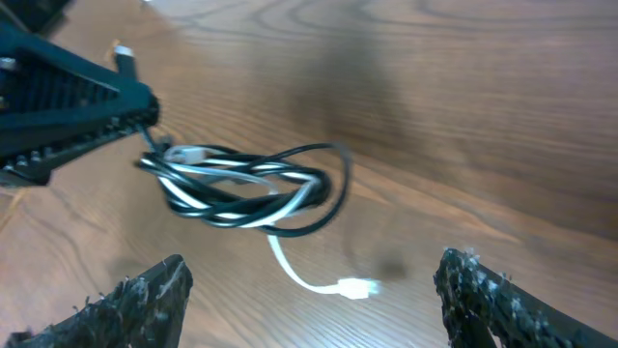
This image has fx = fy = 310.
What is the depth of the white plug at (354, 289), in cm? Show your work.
Actual span ≈ 3.7 cm
Endpoints: (338, 289), (379, 289)
Apparent span = 379 − 338 = 41 px
Depth = focal length × actual span ÷ apparent span = 310 × 3.7 ÷ 41 = 28.0 cm
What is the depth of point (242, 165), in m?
0.164
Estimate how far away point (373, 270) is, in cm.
28.0
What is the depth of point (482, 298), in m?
0.078
